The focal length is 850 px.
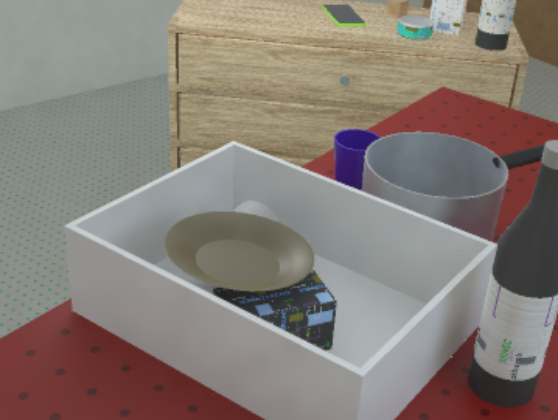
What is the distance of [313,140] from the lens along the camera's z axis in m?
2.120

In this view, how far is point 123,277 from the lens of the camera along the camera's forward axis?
945 millimetres

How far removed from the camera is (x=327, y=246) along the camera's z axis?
1.145 m

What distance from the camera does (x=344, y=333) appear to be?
101.7 centimetres

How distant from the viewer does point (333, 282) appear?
1.109 m

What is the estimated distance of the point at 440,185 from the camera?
1.294 meters

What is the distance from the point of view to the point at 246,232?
3.441ft

